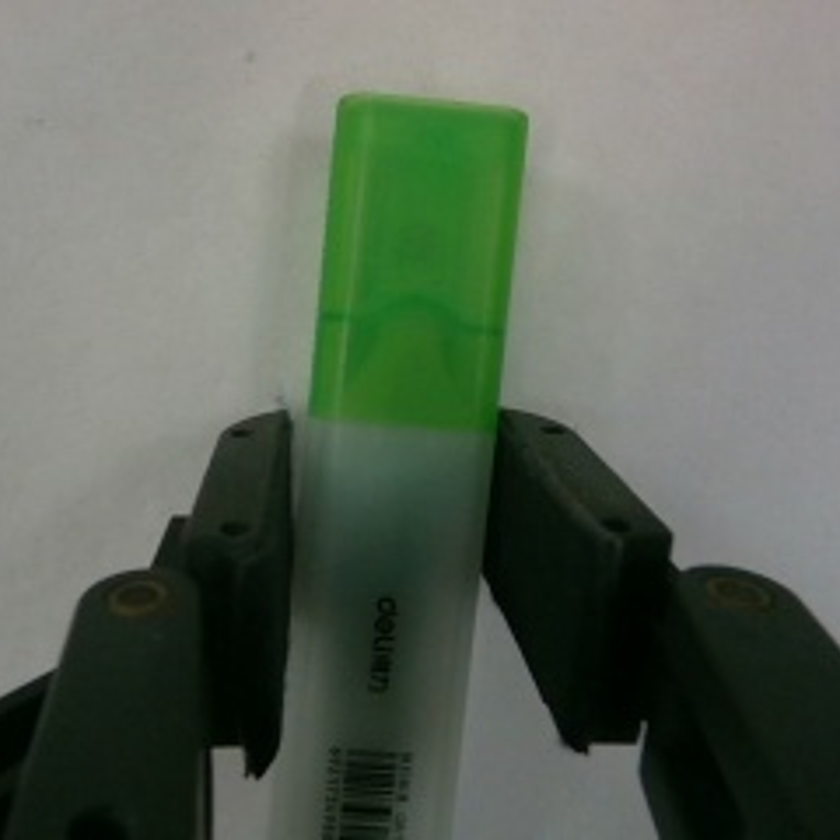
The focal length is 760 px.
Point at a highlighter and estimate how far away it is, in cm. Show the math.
Position in the image: (404, 435)
Endpoints: (298, 463), (486, 484)
Size in pixels = √((486 − 298)² + (484 − 463)²) = 189 px
True size ≈ 2.1 cm
Depth = focal length × true size ÷ size in pixels = 760 × 2.1 ÷ 189 = 8.4 cm
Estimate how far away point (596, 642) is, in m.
0.07
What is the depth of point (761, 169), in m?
0.11
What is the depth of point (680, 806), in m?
0.06
